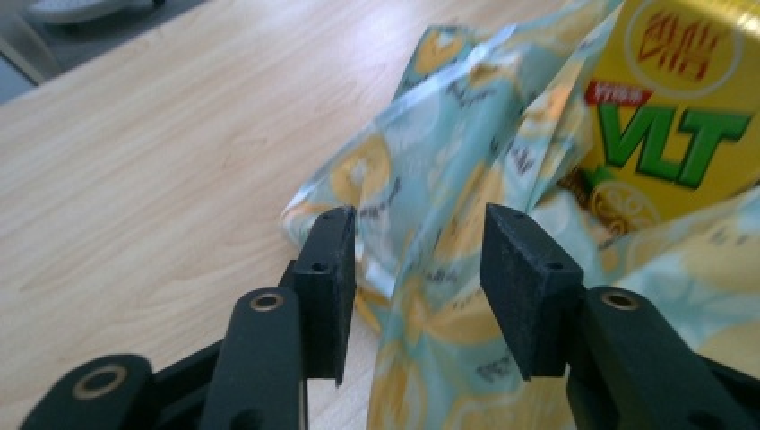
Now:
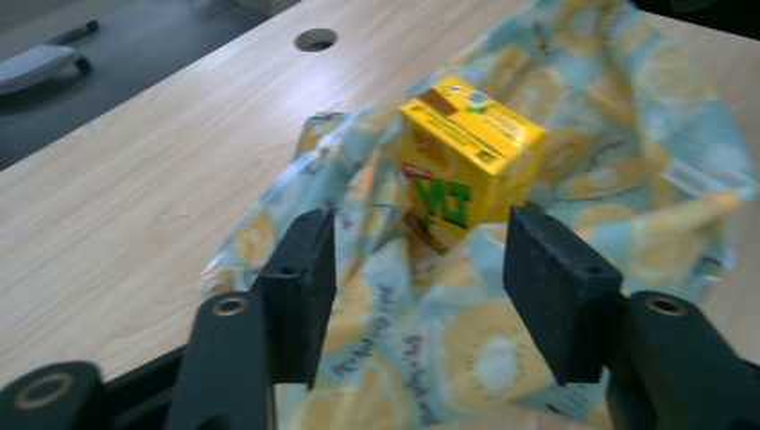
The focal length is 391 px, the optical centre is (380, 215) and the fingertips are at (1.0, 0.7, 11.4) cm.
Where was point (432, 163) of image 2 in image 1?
[663, 77]
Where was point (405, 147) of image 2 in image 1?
[614, 52]
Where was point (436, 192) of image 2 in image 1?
[641, 129]
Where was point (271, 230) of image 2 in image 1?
[386, 161]
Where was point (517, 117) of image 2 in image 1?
out of view
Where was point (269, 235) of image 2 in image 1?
[383, 168]
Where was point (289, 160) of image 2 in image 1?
[393, 83]
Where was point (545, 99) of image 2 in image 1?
out of view
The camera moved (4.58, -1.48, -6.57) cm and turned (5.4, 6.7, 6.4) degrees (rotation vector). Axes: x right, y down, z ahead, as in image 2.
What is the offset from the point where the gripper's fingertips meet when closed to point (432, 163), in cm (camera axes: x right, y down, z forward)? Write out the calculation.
Same point in image 1: (663, 77)
Lens distortion: small
Corrected for the turn = (663, 77) rotated by (-5.4, -6.7, -6.4) degrees = (578, 100)
Shift in x = 578 - 432 = 146 px
Pixels from centre = 578 - 380 = 198 px
Depth = (focal length · move right - pixels from centre · move ahead) / shift = (391 · 4.58 - 198 · (-6.57)) / 146 = (1790.78 - (-1300.86)) / 146 = 3091.64 / 146 = 21.2 cm
Right of the camera = (x - centre x) · depth / focal length = (432 - 380) · 21.2 / 391 = 2.8 cm
Down from the camera = (y - centre y) · depth / focal length = (163 - 215) · 21.2 / 391 = -2.8 cm
From the fingertips = (right, down, depth) - fingertips = (2.8, -2.8, 21.2) - (1.0, 0.7, 11.4) = (1.8, -3.5, 9.8) cm
Is that point where the fingertips would close? no
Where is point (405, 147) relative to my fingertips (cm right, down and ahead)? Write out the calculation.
Same point in image 1: (614, 52)
Lens distortion: small
Corrected for the turn = (614, 52) rotated by (-5.4, -6.7, -6.4) degrees = (534, 81)
Shift in x = 534 - 405 = 129 px
Pixels from centre = 534 - 380 = 154 px
Depth = (focal length · move right - pixels from centre · move ahead) / shift = (391 · 4.58 - 154 · (-6.57)) / 129 = (1790.78 - (-1011.78)) / 129 = 2802.56 / 129 = 21.7 cm
Right of the camera = (x - centre x) · depth / focal length = (405 - 380) · 21.7 / 391 = 1.4 cm
Down from the camera = (y - centre y) · depth / focal length = (147 - 215) · 21.7 / 391 = -3.8 cm
From the fingertips = (right, down, depth) - fingertips = (1.4, -3.8, 21.7) - (1.0, 0.7, 11.4) = (0.4, -4.5, 10.3) cm
Is that point where the fingertips would close? no
